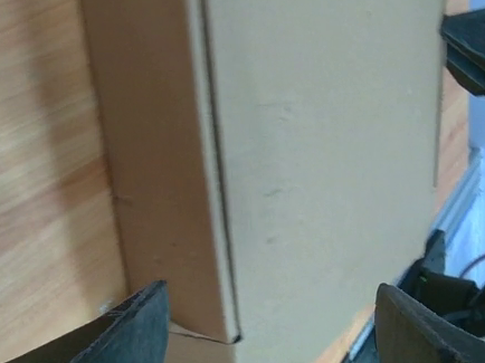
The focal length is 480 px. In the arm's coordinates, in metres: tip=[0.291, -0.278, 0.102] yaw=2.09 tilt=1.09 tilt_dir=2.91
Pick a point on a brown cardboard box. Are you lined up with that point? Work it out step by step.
Brown cardboard box: pixel (268, 63)
Going straight down, the gripper lands at: (89, 249)
Gap right in the picture ≈ 0.048 m
Gap up in the picture ≈ 0.078 m
Picture right, in the arm's axes = (cos(yaw), sin(yaw)) = (cos(2.09), sin(2.09)) = (-0.496, 0.868)
Picture up, in the arm's axes = (-sin(yaw), cos(yaw)) = (-0.868, -0.496)
Move = gap right * picture right + gap up * picture up = 0.048 * (-0.496, 0.868) + 0.078 * (-0.868, -0.496) = (-0.092, 0.003) m
New position = tip + move = (0.291, -0.278) + (-0.092, 0.003) = (0.199, -0.275) m
Distance to move = sqrt((-0.092)^2 + 0.003^2) = 0.092 m
Lined up (within 0.02 m)? 0.092 >= 0.02, so no
